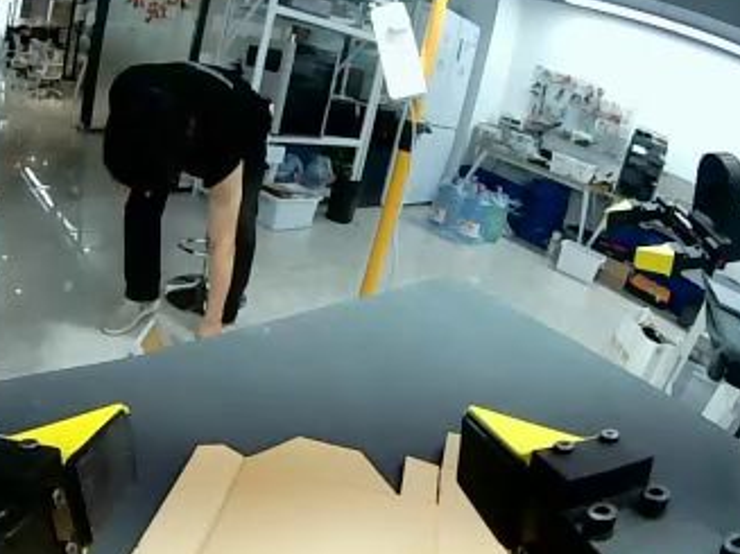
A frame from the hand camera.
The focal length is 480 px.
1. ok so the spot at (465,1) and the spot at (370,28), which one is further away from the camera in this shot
the spot at (465,1)
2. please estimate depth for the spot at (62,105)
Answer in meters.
about 3.47 meters
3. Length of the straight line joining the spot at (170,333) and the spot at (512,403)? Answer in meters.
about 1.51 meters
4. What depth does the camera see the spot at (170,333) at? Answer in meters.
about 1.74 meters
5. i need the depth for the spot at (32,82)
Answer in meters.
about 3.42 meters
